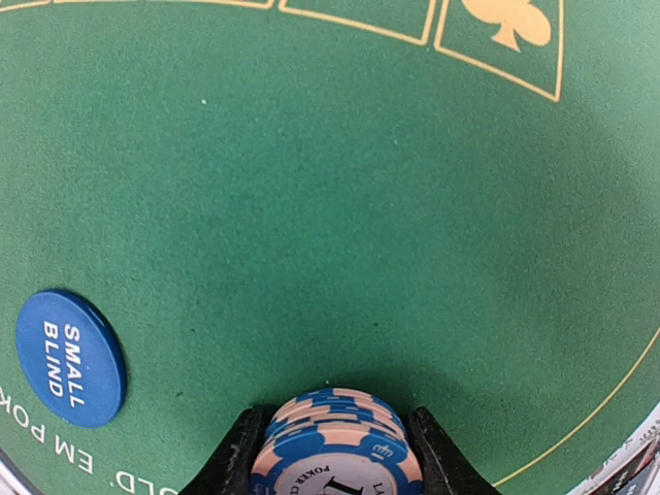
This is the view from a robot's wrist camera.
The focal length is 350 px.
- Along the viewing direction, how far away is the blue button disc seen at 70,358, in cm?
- 8.7 centimeters.
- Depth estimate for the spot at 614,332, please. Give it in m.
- Its depth is about 0.094 meters.
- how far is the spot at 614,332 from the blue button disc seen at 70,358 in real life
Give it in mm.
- Around 183 millimeters.
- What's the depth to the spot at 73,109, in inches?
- The camera is 3.3 inches from the spot at 73,109.
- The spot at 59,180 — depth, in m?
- I'd say 0.086 meters.
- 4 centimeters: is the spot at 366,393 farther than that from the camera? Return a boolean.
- true
